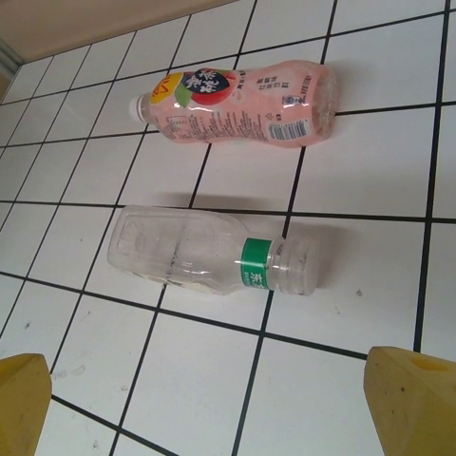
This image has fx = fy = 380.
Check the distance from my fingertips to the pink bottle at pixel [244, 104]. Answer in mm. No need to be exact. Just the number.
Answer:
266
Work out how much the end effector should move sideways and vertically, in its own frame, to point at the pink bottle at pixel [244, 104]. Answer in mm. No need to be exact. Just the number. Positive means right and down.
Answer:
37, -28
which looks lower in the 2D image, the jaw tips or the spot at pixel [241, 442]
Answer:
the spot at pixel [241, 442]
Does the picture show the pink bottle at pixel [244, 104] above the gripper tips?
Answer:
yes
